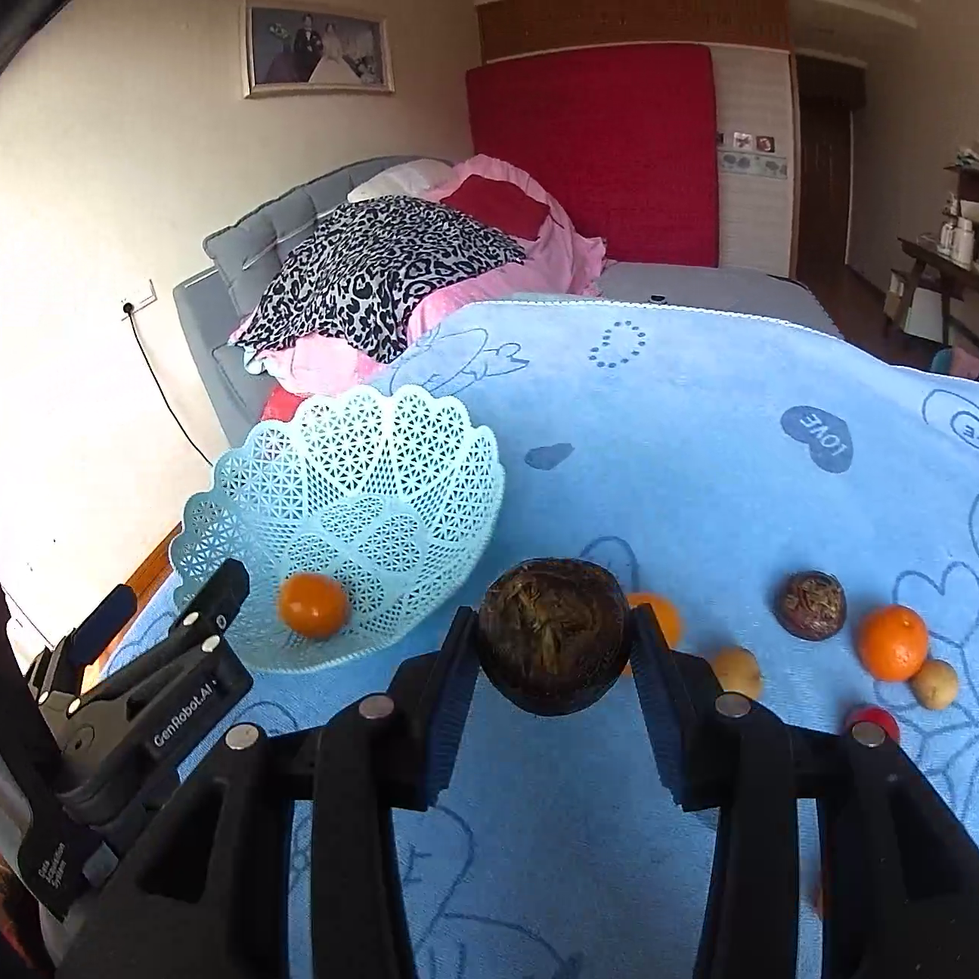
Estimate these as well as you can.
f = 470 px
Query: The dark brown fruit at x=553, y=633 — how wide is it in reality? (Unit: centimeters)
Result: About 3.6 cm.
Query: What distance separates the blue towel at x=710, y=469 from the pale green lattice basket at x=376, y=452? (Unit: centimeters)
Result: About 23.7 cm.
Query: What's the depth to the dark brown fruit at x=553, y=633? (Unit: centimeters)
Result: About 10.0 cm.
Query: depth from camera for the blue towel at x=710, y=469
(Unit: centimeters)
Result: About 30.7 cm.
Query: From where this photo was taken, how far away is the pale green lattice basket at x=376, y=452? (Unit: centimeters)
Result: About 31.9 cm.
